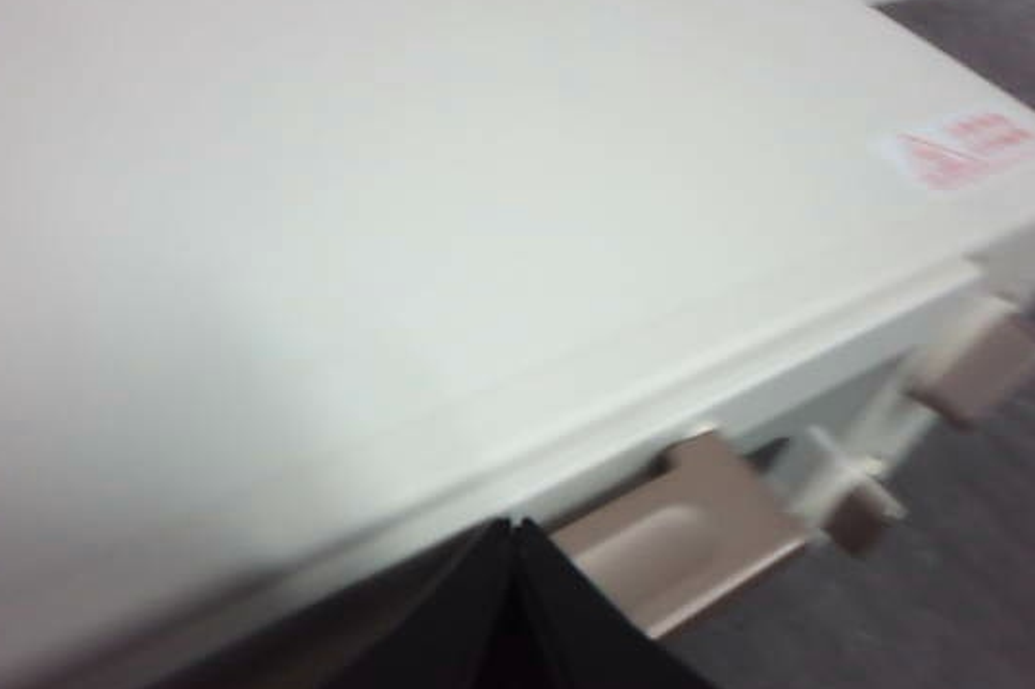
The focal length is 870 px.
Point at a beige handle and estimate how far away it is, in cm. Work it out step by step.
Location: (699, 528)
Edge pixels: (644, 487), (722, 593)
Span in the image = √((722 − 644)² + (593 − 487)²) = 132 px
Real span ≈ 2.1 cm
Depth = focal length × real span / span in the image = 870 × 2.1 / 132 = 13.8 cm
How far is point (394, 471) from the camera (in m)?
0.139
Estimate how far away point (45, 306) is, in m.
0.153
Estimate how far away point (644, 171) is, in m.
0.194
